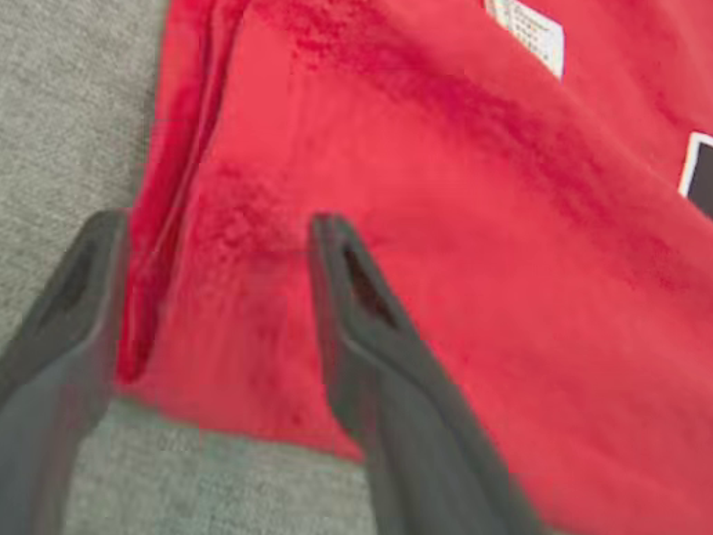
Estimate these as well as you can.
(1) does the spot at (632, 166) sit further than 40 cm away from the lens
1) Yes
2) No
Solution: 2
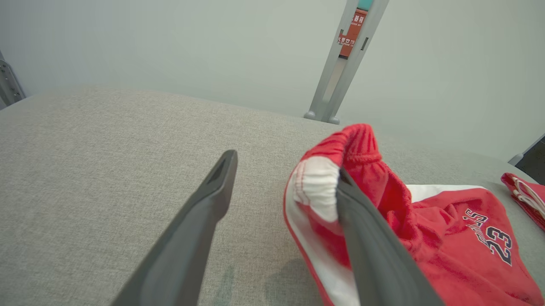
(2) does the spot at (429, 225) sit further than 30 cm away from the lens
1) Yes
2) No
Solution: 2
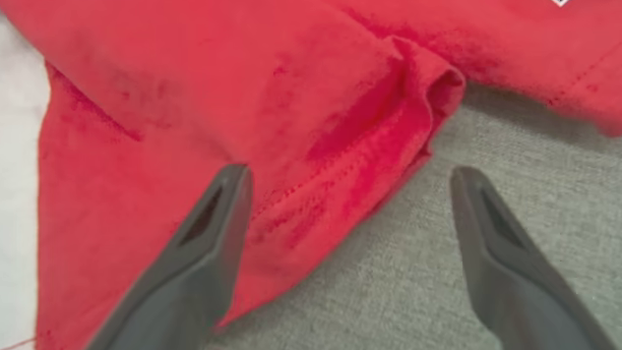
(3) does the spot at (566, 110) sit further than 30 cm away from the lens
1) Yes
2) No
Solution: 2
